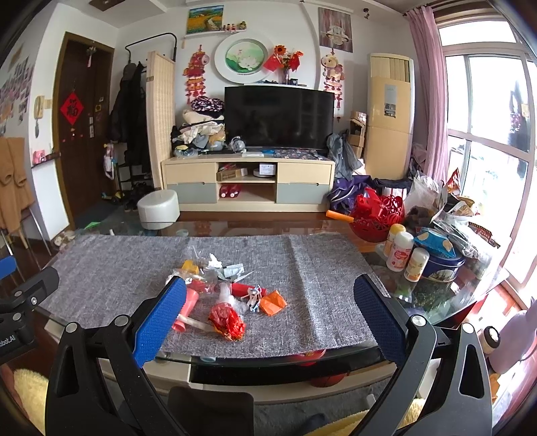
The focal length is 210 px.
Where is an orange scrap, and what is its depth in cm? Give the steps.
Pixel: (273, 302)
Endpoints: (265, 295), (278, 312)
Apparent span = sqrt((278 - 265)^2 + (312 - 295)^2) = 21 px
Actual span: about 4.2 cm
Distance from the camera = focal length * actual span / apparent span = 210 * 4.2 / 21 = 42.0 cm
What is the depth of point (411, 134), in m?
1.480
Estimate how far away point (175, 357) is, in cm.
27.0
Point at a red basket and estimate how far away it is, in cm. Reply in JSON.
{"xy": [377, 217], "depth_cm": 58.7}
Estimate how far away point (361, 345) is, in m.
0.300
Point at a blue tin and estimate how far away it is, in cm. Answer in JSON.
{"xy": [440, 265], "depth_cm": 40.8}
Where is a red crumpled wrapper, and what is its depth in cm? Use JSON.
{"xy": [228, 319], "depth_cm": 31.5}
